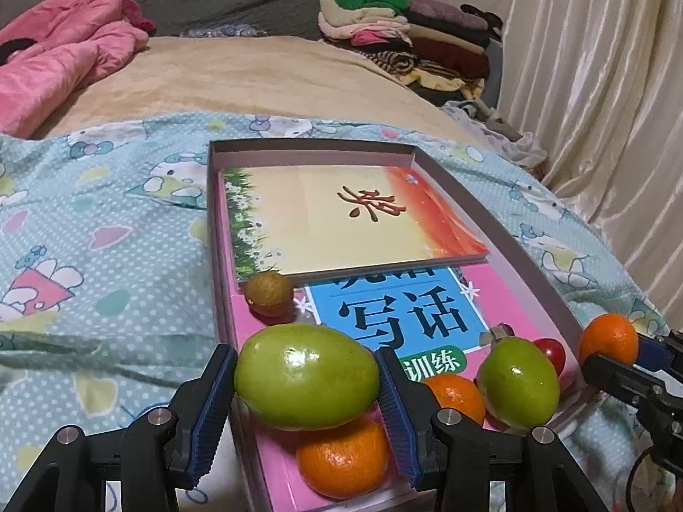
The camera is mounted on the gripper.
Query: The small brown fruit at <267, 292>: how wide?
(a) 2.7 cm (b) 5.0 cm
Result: a
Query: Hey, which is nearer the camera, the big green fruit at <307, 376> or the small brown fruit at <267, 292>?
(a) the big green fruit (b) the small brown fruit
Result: a
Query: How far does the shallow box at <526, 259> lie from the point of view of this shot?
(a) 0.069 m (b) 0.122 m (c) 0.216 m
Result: c
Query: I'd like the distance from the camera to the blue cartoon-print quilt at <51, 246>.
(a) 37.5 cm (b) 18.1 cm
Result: b
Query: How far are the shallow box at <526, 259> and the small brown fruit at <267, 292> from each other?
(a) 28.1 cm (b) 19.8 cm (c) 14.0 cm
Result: b
